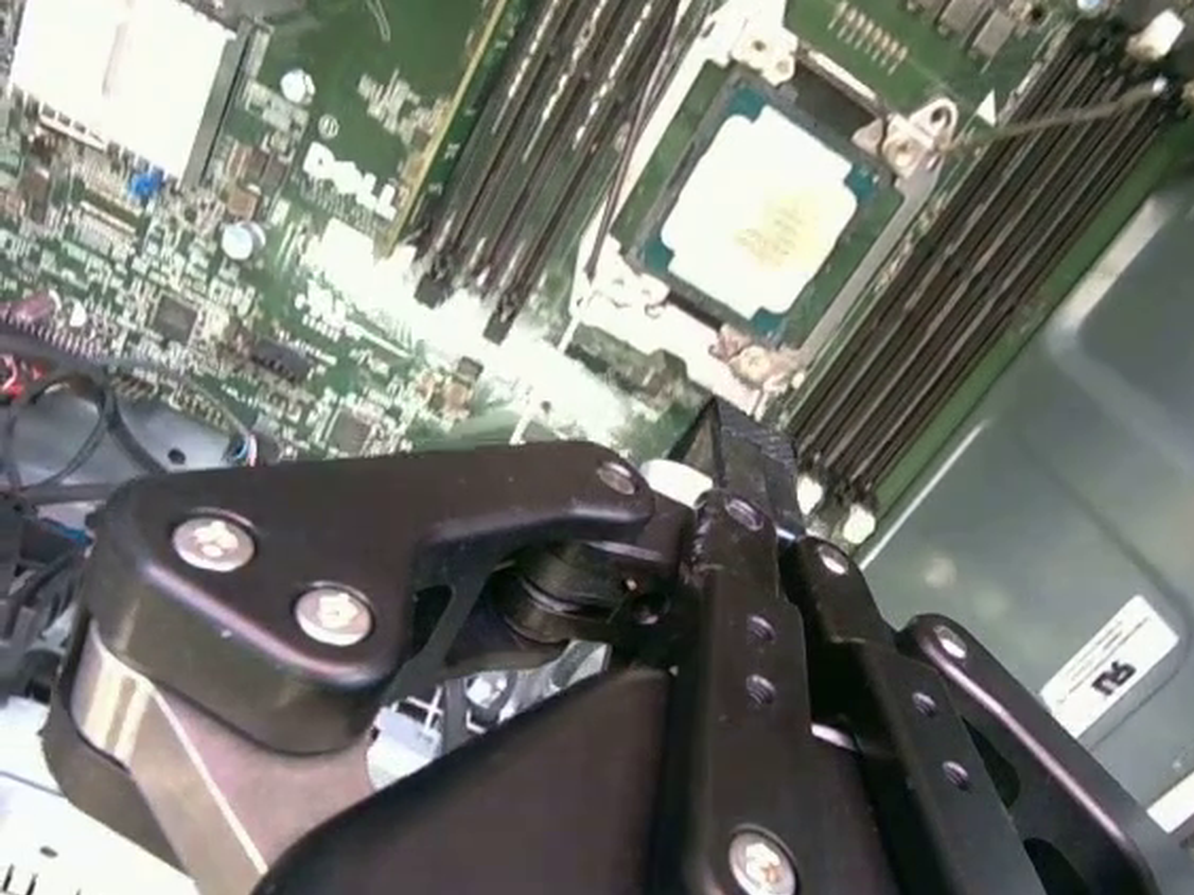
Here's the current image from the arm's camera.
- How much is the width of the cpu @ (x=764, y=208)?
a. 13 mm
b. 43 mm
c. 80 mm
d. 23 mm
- b
